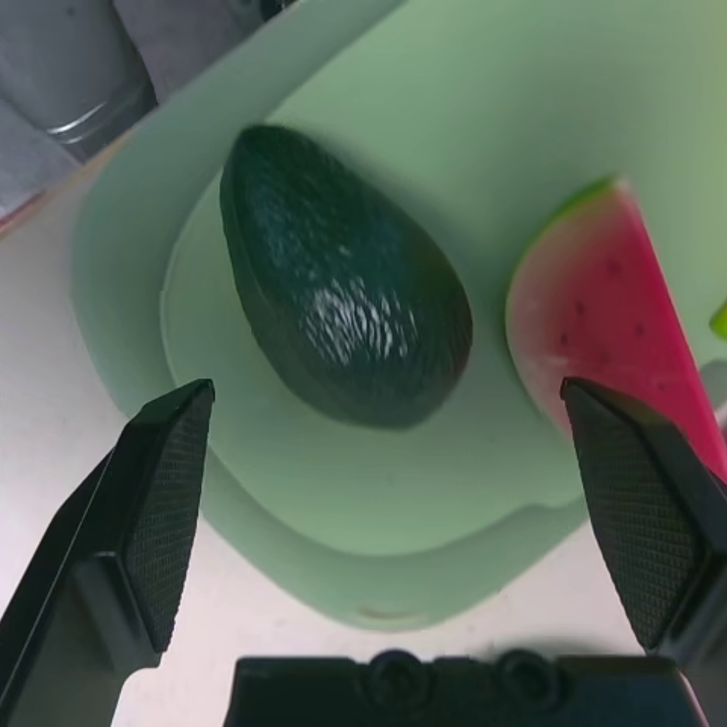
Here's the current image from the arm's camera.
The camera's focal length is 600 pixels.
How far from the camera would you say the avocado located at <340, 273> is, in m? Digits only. 0.154
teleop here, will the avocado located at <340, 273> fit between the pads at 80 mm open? Yes
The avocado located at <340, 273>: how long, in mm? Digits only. 87
